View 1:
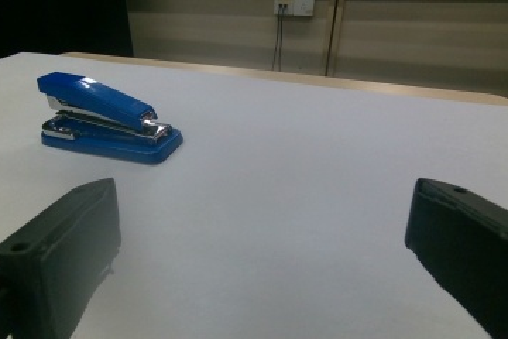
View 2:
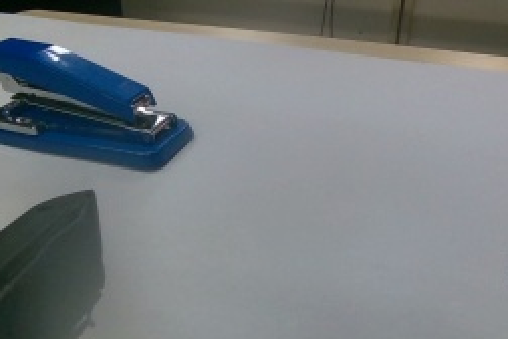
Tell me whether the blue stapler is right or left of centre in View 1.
left

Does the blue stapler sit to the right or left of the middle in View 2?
left

